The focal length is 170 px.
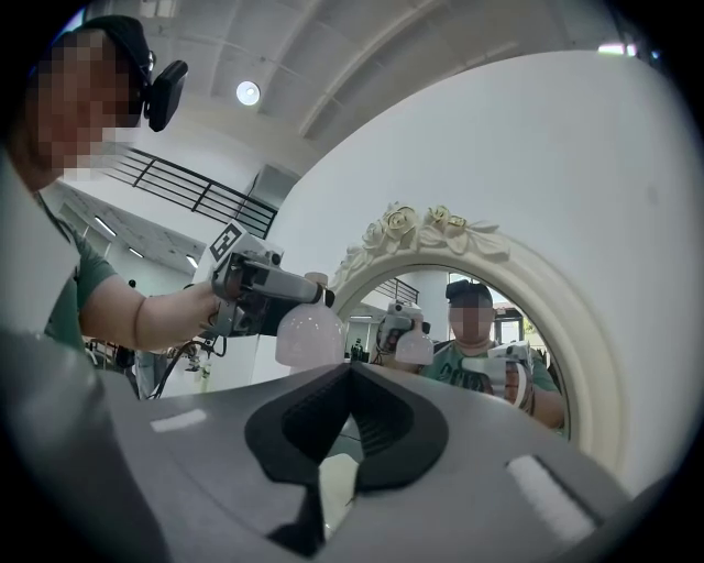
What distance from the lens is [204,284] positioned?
0.202m

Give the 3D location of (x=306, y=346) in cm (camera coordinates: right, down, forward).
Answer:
(-4.5, 6.4, 14.9)

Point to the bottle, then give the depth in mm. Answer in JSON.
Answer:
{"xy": [310, 337], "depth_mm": 152}

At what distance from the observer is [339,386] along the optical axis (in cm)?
8.8

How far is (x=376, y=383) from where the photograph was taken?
0.080m

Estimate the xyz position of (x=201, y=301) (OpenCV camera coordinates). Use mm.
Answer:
(-220, 32, 191)

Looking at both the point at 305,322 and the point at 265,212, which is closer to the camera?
the point at 305,322

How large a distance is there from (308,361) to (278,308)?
0.092m

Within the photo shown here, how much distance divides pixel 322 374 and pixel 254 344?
99.7 cm

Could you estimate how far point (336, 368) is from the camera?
9.7 centimetres

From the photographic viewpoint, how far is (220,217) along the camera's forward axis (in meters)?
2.812

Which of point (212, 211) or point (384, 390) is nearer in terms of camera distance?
point (384, 390)

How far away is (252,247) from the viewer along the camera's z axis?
20.9 centimetres

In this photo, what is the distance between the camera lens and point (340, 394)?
89mm

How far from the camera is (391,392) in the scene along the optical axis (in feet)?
0.232

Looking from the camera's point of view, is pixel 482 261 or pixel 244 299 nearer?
pixel 482 261

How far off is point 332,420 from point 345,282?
207 millimetres

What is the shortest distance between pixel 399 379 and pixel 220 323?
8.34 inches
